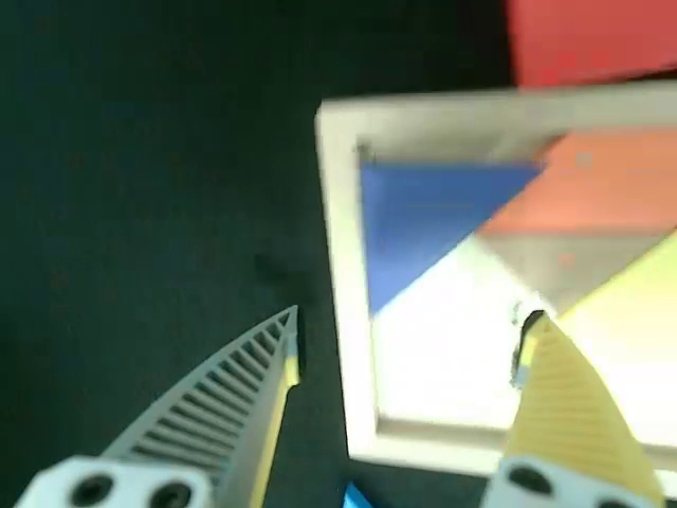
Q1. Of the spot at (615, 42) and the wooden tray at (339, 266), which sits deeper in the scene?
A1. The wooden tray at (339, 266).

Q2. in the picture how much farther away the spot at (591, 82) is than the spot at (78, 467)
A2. 4.0 cm.

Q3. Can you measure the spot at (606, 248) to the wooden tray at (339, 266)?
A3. 7.3 cm.

